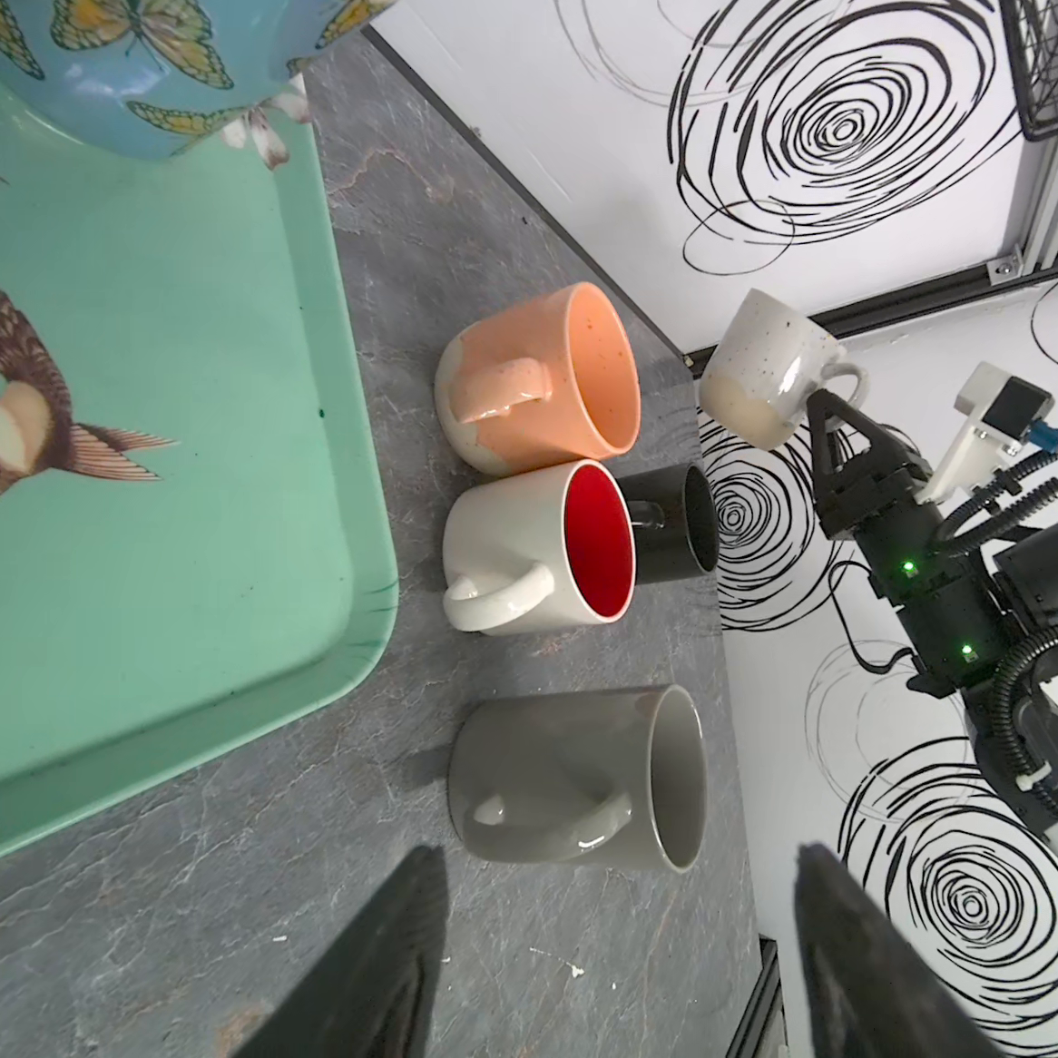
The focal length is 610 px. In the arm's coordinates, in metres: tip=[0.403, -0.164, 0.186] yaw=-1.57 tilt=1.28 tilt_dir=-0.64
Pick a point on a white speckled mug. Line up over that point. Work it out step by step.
White speckled mug: pixel (776, 357)
Going straight down, the gripper lands at: (30, 850)
Gap right in the image ≈ 0.286 m
Gap up in the image ≈ 0.292 m
Image right, in the arm's axes = (cos(yaw), sin(yaw)) = (cos(-1.57), sin(-1.57)) = (0.001, -1.000)
Image up, in the arm's axes = (-sin(yaw), cos(yaw)) = (1.000, 0.001)
Move = gap right × image right + gap up × image up = 0.286 × (0.001, -1.000) + 0.292 × (1.000, 0.001) = (0.292, -0.286) m
New position = tip + move = (0.403, -0.164) + (0.292, -0.286) = (0.695, -0.450) m
Distance to move = √(0.292² + (-0.286)²) = 0.409 m
Already lined up (within 0.02 m)? 0.409 ≥ 0.02, so no
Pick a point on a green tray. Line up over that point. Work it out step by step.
Green tray: pixel (134, 621)
Going straight down, the gripper lands at: (30, 850)
Gap right in the image ≈ 0.006 m
Gap up in the image ≈ 0.061 m
Image right, in the arm's axes = (cos(yaw), sin(yaw)) = (cos(-1.57), sin(-1.57)) = (0.001, -1.000)
Image up, in the arm's axes = (-sin(yaw), cos(yaw)) = (1.000, 0.001)
Move = gap right × image right + gap up × image up = 0.006 × (0.001, -1.000) + 0.061 × (1.000, 0.001) = (0.061, -0.006) m
New position = tip + move = (0.403, -0.164) + (0.061, -0.006) = (0.464, -0.170) m
Distance to move = √(0.061² + (-0.006)²) = 0.061 m
Already lined up (within 0.02 m)? 0.061 ≥ 0.02, so no
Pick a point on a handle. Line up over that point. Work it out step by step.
Handle: pixel (474, 610)
Going straight down, the gripper lands at: (30, 850)
Gap right in the image ≈ 0.119 m
Gap up in the image ≈ 0.086 m
Image right, in the arm's axes = (cos(yaw), sin(yaw)) = (cos(-1.57), sin(-1.57)) = (0.001, -1.000)
Image up, in the arm's axes = (-sin(yaw), cos(yaw)) = (1.000, 0.001)
Move = gap right × image right + gap up × image up = 0.119 × (0.001, -1.000) + 0.086 × (1.000, 0.001) = (0.086, -0.119) m
New position = tip + move = (0.403, -0.164) + (0.086, -0.119) = (0.489, -0.283) m
Distance to move = √(0.086² + (-0.119)²) = 0.147 m
Already lined up (within 0.02 m)? 0.147 ≥ 0.02, so no
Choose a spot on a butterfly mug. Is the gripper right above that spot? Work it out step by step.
Butterfly mug: pixel (141, 53)
Going straight down, the gripper lands at: (30, 850)
Gap right in the image ≈ -0.057 m, ignoring height (the point only appears right of the landing spot because of the viewpoint)
Gap up in the image ≈ 0.196 m
Image right, in the arm's axes = (cos(yaw), sin(yaw)) = (cos(-1.57), sin(-1.57)) = (0.001, -1.000)
Image up, in the arm's axes = (-sin(yaw), cos(yaw)) = (1.000, 0.001)
Move = gap right × image right + gap up × image up = -0.057 × (0.001, -1.000) + 0.196 × (1.000, 0.001) = (0.196, 0.057) m
New position = tip + move = (0.403, -0.164) + (0.196, 0.057) = (0.599, -0.107) m
Distance to move = √(0.196² + 0.057²) = 0.204 m
Lined up (within 0.02 m)? 0.204 ≥ 0.02, so no
